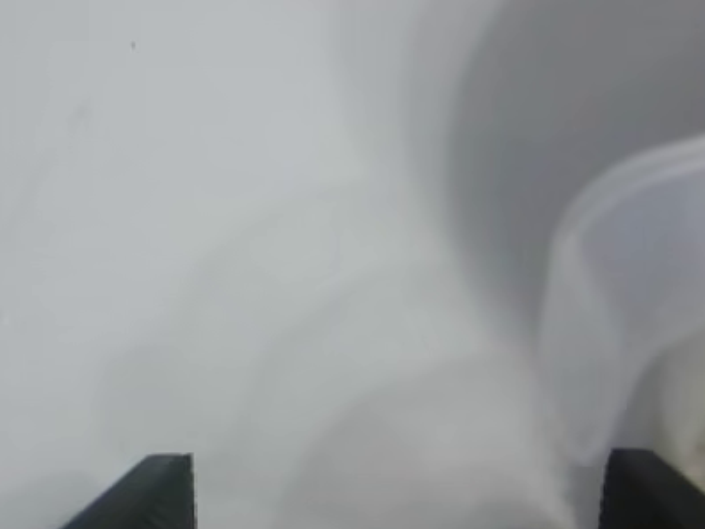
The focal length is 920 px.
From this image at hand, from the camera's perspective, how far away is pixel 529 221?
18.0 cm

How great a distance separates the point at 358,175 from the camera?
7.67 inches

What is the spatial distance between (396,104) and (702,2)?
0.255 ft

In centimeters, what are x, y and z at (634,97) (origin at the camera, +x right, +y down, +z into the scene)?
(6.1, -3.6, 19.8)

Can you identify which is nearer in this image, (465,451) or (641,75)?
(465,451)

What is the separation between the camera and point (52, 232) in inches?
7.64

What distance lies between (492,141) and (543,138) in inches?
0.43

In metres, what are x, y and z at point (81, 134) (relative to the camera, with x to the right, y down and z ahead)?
(-0.061, -0.029, 0.212)

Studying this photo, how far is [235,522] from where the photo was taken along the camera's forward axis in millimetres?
149

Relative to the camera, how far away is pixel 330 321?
172 millimetres

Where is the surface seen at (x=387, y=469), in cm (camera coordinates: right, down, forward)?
(0.6, 3.4, 15.2)

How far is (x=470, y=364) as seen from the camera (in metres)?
0.16

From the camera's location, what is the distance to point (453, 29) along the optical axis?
0.728 feet

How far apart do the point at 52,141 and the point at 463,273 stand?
0.328 ft

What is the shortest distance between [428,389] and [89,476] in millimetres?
59

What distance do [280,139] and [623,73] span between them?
7.7 cm

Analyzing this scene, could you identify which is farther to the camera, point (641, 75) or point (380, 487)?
point (641, 75)

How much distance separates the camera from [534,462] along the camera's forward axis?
0.15 metres

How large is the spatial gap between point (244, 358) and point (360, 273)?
0.092 feet

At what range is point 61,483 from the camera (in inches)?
6.18

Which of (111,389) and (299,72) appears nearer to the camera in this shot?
(111,389)
